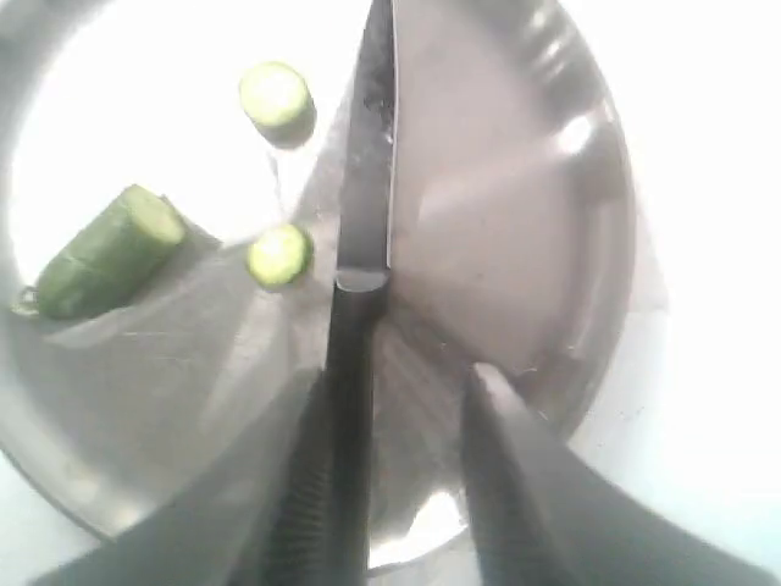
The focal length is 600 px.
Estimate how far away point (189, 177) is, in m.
0.23
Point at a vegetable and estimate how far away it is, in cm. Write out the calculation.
Location: (112, 256)
Opposite edges: (52, 317), (168, 202)
Size in pixels = sqrt((168 - 52)**2 + (317 - 202)**2) = 163 px
True size ~ 5.9 cm
Distance from the camera = focal length * true size / size in pixels = 600 * 5.9 / 163 = 21.7 cm
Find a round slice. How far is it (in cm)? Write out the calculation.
Location: (275, 94)
Opposite edges: (259, 64), (297, 142)
Size in pixels = sqrt((297 - 259)**2 + (142 - 64)**2) = 87 px
True size ~ 3.1 cm
Distance from the camera = focal length * true size / size in pixels = 600 * 3.1 / 87 = 21.4 cm
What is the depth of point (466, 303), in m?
0.23
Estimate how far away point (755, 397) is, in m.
0.23
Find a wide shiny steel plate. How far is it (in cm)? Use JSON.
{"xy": [123, 402], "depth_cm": 22.9}
